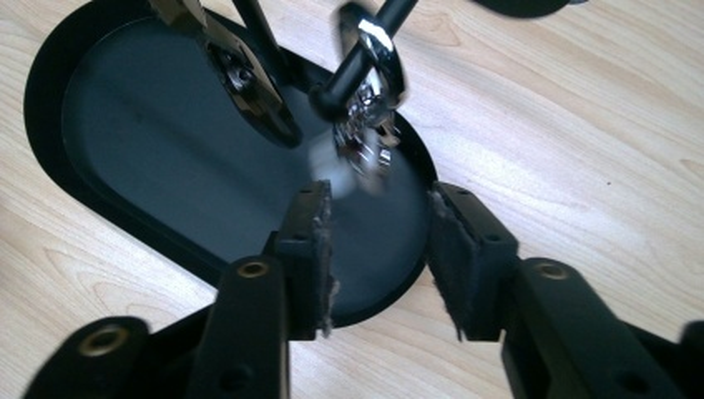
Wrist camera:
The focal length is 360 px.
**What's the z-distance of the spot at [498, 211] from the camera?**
Roughly 24.9 cm from the viewpoint.

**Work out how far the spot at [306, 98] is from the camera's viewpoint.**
Somewhere near 26.3 cm.

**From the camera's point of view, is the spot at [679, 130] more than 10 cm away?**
Yes

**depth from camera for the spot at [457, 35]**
Depth: 26.4 cm.

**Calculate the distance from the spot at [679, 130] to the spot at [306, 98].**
roughly 26.3 cm

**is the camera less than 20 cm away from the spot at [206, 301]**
No

